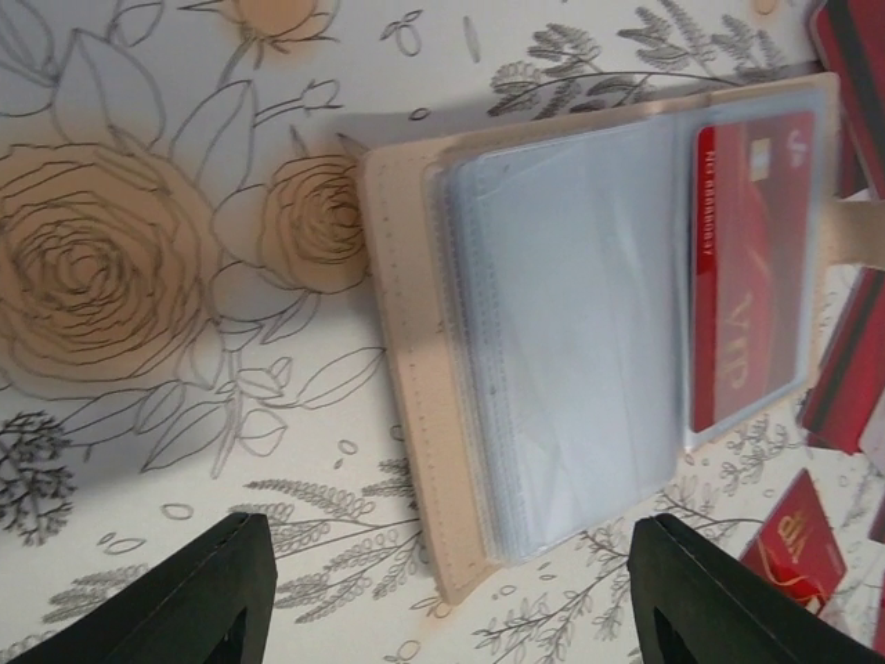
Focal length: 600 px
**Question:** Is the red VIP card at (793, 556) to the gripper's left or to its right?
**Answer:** Right

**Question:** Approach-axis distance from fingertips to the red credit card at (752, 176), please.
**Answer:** 3.7 in

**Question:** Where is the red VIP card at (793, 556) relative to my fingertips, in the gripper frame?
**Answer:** 5.5 in right; 4.5 in down; 4.4 in forward

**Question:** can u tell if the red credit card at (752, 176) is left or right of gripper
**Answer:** Right

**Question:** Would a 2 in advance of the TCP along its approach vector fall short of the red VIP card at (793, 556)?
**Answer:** Yes

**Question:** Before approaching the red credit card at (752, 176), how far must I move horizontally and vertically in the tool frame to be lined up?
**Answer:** 3.2 in right; 1.6 in up

